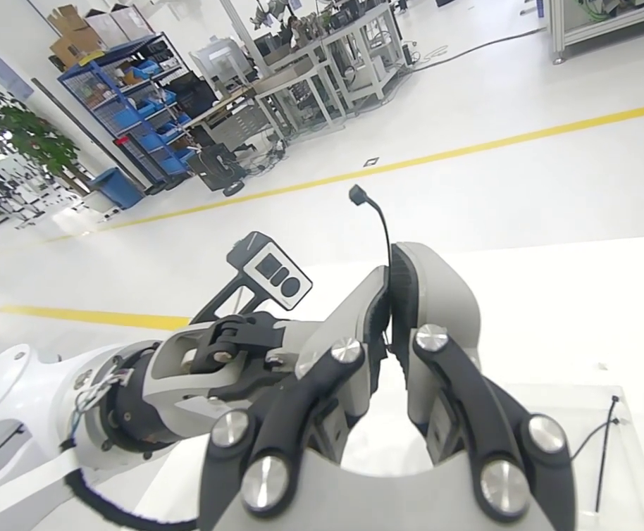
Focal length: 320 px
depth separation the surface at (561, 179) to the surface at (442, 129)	1.04 m.
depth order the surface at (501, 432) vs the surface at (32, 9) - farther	The surface at (32, 9).
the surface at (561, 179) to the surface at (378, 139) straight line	1.80 m.
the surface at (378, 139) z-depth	2.89 m.
